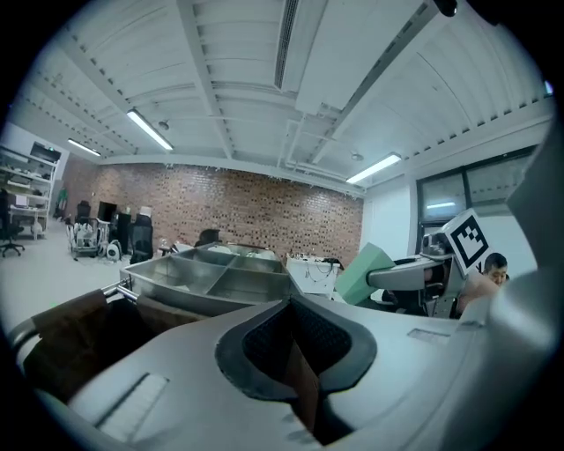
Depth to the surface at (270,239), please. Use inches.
That's 106.7 in.
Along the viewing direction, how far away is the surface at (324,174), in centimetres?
Roughly 263.2 cm.
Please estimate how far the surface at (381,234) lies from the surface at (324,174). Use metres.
Looks like 1.792 m.
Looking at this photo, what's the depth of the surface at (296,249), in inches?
Close to 110.1 in.
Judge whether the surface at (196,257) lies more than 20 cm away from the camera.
yes
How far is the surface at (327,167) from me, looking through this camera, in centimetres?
Depth: 277.5 cm.
